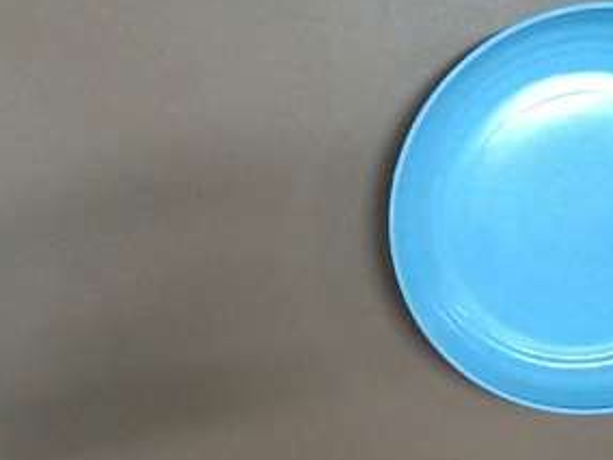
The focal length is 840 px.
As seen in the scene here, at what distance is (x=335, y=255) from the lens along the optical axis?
1.406 feet

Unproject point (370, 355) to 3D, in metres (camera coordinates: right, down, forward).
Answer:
(0.033, 0.066, 0.437)

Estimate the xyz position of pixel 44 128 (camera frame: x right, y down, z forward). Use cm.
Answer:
(-13.2, -5.1, 42.1)

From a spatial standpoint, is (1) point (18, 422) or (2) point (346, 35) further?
(1) point (18, 422)

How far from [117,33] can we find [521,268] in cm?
23.2

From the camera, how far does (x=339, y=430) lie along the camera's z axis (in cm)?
44.5

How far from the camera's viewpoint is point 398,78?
0.41m

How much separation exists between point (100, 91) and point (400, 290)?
18.1cm

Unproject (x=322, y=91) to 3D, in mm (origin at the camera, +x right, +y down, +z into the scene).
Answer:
(8, -68, 415)

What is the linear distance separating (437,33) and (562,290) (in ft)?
0.47

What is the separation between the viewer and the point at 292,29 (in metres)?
0.41

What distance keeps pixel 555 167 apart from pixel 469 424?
0.466 ft

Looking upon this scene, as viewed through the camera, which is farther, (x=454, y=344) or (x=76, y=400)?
(x=76, y=400)

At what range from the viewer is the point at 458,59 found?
0.41m

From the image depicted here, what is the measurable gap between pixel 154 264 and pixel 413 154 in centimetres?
14.4

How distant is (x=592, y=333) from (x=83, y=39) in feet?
0.97

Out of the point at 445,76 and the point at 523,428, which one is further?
the point at 523,428

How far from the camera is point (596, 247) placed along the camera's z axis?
0.42 meters

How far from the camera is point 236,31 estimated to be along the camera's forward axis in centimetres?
41.2

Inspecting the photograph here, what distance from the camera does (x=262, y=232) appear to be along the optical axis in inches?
16.83

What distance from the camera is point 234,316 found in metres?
0.43
